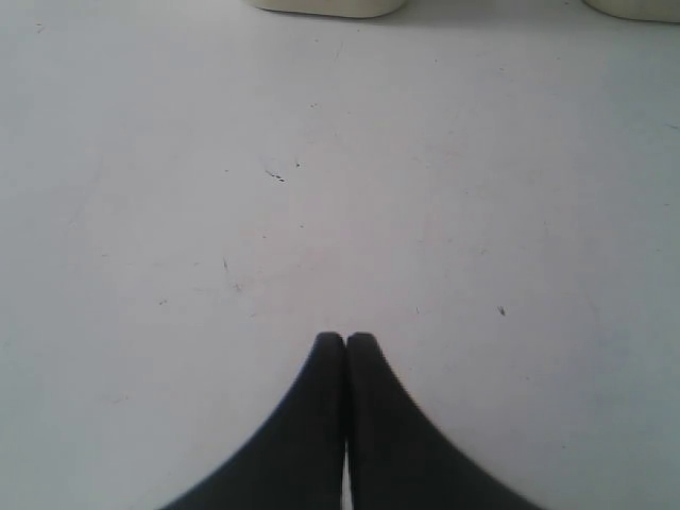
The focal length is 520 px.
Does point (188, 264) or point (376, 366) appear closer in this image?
point (376, 366)

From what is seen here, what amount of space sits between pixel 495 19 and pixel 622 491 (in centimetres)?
38.0

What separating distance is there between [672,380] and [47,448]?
26.3cm

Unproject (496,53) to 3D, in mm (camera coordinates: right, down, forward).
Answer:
(125, -141, 416)

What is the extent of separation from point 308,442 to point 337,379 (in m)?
0.020

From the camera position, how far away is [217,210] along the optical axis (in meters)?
0.296

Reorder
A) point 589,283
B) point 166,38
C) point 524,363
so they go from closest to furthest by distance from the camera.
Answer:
point 524,363, point 589,283, point 166,38

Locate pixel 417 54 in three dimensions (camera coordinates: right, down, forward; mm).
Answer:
(62, -139, 413)

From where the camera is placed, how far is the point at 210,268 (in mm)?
268

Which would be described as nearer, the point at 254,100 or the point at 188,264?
the point at 188,264

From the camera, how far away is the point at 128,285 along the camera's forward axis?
0.260 meters

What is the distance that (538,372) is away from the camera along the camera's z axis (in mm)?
233

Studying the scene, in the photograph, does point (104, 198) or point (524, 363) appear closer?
point (524, 363)

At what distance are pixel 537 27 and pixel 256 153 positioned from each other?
0.277 m

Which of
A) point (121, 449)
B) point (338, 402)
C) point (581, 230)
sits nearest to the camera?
point (338, 402)

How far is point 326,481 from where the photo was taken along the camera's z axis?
0.212 feet

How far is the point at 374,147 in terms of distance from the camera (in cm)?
33.6

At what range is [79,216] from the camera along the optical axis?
29.1cm

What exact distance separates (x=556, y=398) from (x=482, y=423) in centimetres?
3.5

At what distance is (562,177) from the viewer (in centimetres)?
32.0

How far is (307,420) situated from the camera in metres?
0.080

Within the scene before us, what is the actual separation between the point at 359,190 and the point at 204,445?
0.162 m

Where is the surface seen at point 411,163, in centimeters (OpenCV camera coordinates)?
(4.6, -4.3, 32.6)
